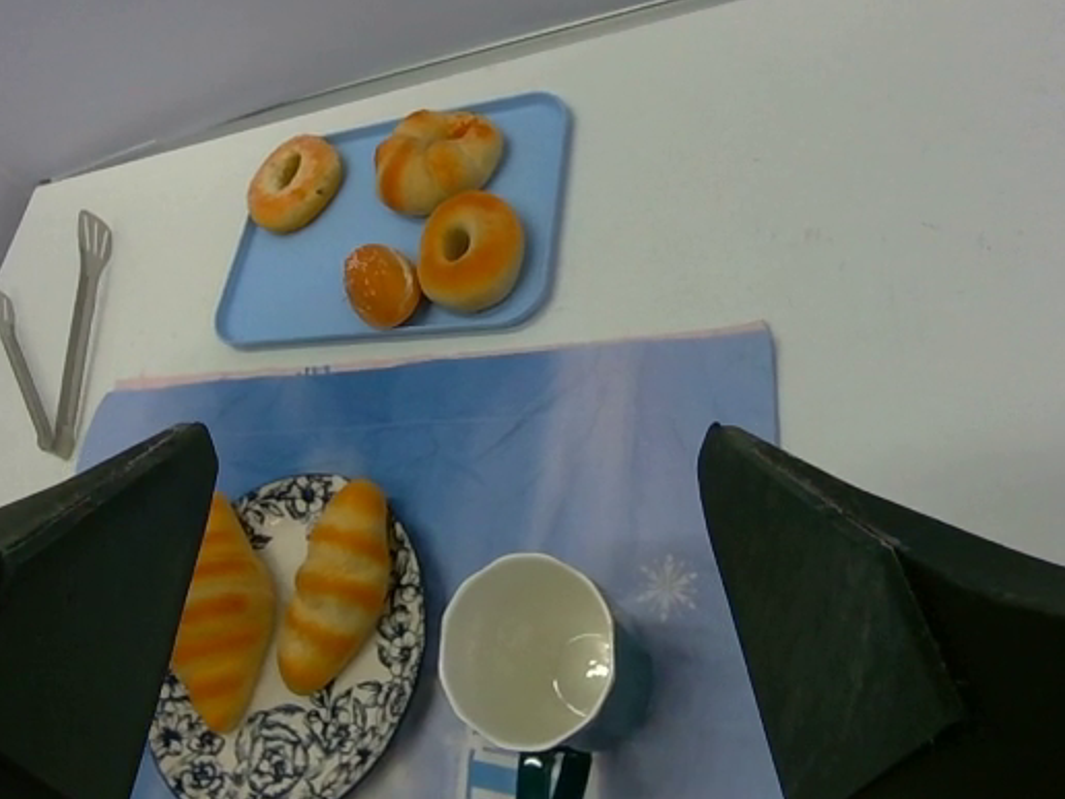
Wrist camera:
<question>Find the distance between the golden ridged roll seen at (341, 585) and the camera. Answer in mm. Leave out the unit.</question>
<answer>482</answer>
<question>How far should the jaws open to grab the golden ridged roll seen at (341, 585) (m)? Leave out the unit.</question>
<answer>0.054</answer>
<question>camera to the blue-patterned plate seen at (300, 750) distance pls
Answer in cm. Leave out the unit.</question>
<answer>48.4</answer>
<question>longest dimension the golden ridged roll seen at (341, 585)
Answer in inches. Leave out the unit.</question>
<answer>5.0</answer>
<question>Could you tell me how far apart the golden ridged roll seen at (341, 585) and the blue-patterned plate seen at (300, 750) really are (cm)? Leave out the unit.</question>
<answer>10.4</answer>
